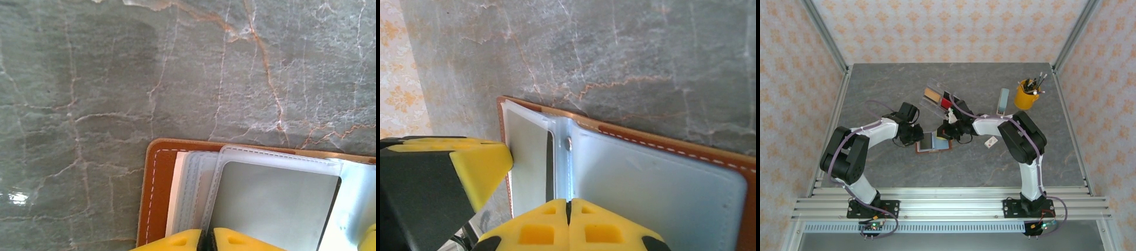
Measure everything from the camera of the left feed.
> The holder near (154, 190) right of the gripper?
nope
